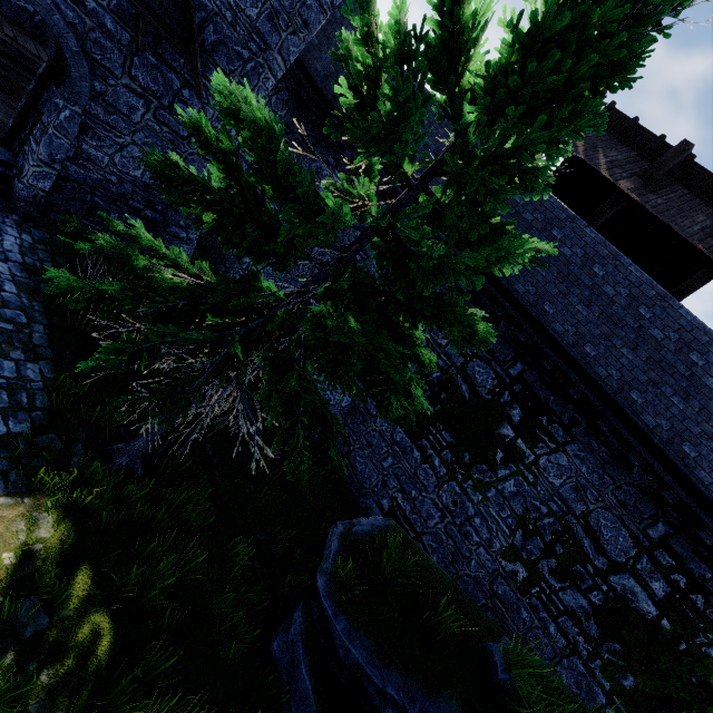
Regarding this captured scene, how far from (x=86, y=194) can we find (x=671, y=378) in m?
15.5

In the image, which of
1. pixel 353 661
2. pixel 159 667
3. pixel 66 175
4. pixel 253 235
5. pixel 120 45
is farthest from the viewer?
pixel 66 175

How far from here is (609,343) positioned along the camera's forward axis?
29.8 ft

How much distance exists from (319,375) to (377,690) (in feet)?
16.3

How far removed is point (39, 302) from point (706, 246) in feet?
50.1

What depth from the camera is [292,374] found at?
435cm

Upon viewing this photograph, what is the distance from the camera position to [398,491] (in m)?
11.6

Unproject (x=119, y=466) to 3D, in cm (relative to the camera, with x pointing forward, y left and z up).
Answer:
(608, 404, -187)

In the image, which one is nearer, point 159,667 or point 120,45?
point 159,667

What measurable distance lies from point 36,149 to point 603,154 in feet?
48.8

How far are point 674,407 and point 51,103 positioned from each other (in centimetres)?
1621

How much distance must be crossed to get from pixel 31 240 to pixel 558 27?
10.9 m

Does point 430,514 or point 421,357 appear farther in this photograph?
point 430,514

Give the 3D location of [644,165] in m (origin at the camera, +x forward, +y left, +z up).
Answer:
(10.60, -8.56, 5.68)

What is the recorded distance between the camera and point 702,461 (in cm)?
809

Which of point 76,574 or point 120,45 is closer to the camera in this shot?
point 76,574

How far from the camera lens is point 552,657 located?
930cm

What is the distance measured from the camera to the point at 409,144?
11.6 feet

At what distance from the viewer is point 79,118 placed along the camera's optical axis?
821 centimetres

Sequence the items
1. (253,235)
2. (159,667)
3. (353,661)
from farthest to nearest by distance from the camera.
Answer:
(353,661), (159,667), (253,235)

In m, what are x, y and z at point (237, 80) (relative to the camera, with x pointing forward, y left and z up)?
(9.42, 3.14, 7.29)

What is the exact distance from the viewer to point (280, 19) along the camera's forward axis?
8.88 meters
